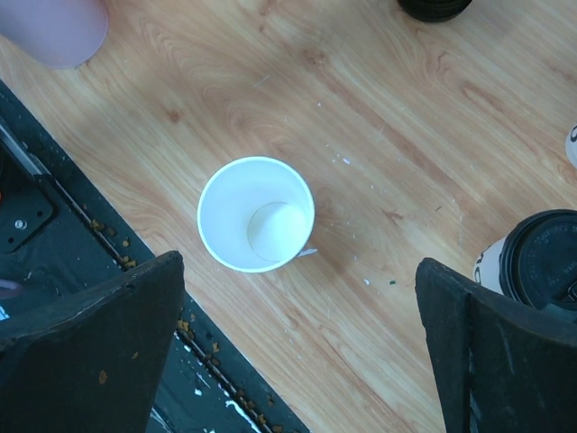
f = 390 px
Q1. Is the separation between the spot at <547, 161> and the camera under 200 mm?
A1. No.

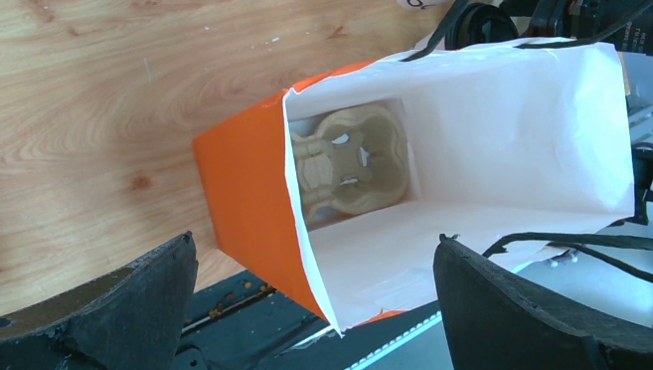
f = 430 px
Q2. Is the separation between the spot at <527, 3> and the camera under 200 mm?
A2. No.

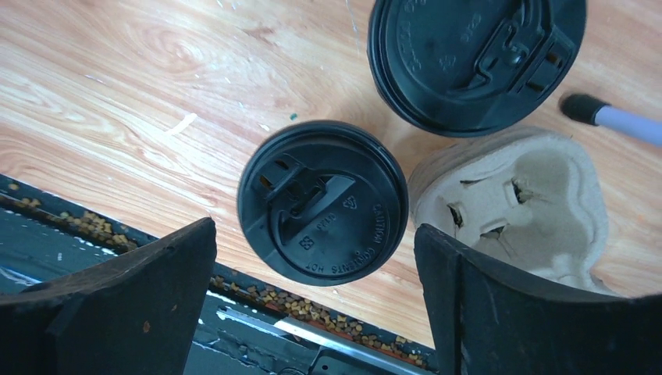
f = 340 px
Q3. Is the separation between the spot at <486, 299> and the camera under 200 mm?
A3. Yes.

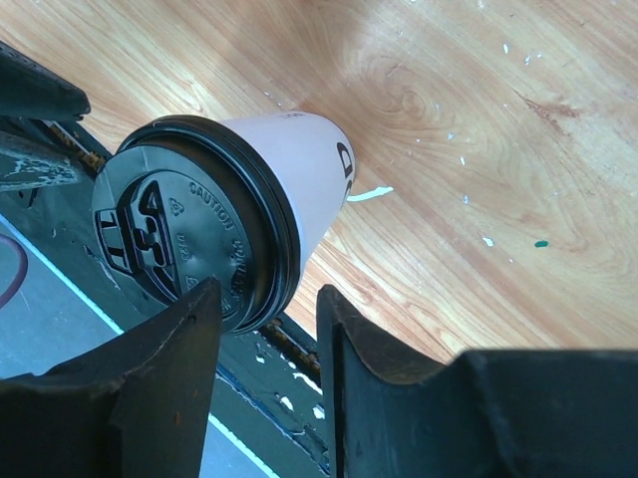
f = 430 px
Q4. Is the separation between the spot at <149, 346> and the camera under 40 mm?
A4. No.

